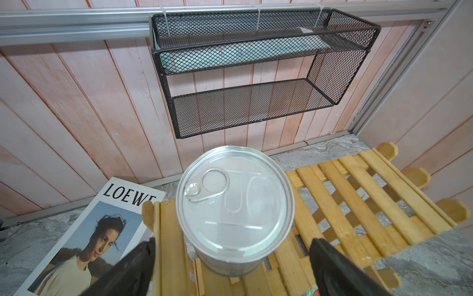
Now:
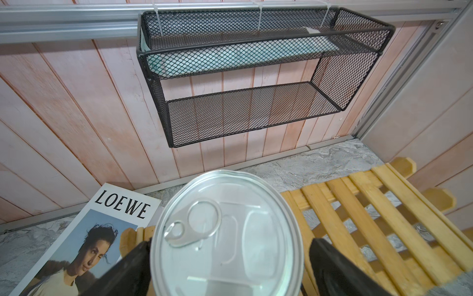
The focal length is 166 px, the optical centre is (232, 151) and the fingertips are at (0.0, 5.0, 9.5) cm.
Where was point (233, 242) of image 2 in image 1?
[239, 198]
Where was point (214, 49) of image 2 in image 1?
[218, 47]
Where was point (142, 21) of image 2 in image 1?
[152, 23]
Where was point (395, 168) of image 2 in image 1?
[380, 152]
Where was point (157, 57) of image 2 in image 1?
[169, 54]
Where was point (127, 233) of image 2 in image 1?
[147, 204]
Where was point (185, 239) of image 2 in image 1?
[201, 196]
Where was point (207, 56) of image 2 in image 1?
[212, 54]
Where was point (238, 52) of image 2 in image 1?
[240, 50]
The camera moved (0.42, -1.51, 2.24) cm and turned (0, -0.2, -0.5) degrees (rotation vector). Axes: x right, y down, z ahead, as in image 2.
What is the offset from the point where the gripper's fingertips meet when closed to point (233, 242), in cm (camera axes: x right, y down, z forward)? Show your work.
Match in image 1: (239, 198)
Lens distortion: small
With the camera's turn undone = (239, 198) rotated by (0, 0.2, 0.5) degrees = (239, 198)
Disparity in y = 198 - 242 = -44 px
Pixels from centre = 198 - 151 = 47 px
Depth = (focal length * move down - pixels from centre * move ahead) / disparity = (166 * (-1.51) - 47 * 2.24) / (-44) = (-250.66 - 105.28) / (-44) = -355.94 / (-44) = 8.1 cm
Right of the camera ≈ 0.0 cm
Down from the camera ≈ 4.1 cm
Offset = (right, down, depth) - fingertips = (0.0, 4.1, 8.1) - (0.0, 5.0, 9.5) = (0.0, -0.9, -1.4) cm
Between the fingers? maybe
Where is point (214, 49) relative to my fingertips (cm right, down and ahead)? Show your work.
Match in image 1: (218, 47)
Lens distortion: small
With the camera's turn undone = (218, 47) rotated by (0, 0.2, 0.5) degrees = (219, 47)
Disparity in x = 219 - 214 = 5 px, too small to triangulate
Estimated depth ≈ 18.1 cm
Right of the camera ≈ -2.0 cm
Down from the camera ≈ -10.4 cm
Offset = (right, down, depth) - fingertips = (-2.0, -10.4, 18.1) - (0.0, 5.0, 9.5) = (-2.0, -15.4, 8.6) cm
Between the fingers? no
